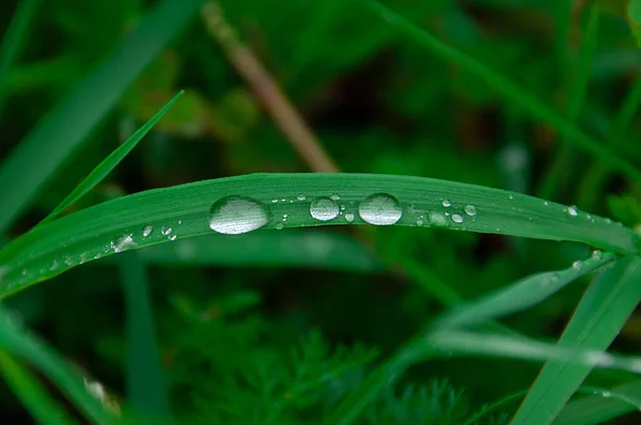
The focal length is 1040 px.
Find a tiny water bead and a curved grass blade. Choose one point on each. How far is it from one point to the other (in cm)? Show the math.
Tiny water bead: pixel (238, 215), depth: about 9.1 cm
Curved grass blade: pixel (518, 294), depth: about 8.9 cm
Gap in the image plane: about 2.5 cm
Depth gap = 9.1 - 8.9 = 0.2 cm
Straight-line distance = sqrt(gap in the image plane^2 + depth gap^2) = sqrt(2.5^2 + 0.2^2) = 2.5 cm
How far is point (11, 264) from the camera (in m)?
0.087
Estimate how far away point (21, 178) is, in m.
0.112
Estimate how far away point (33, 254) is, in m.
0.088
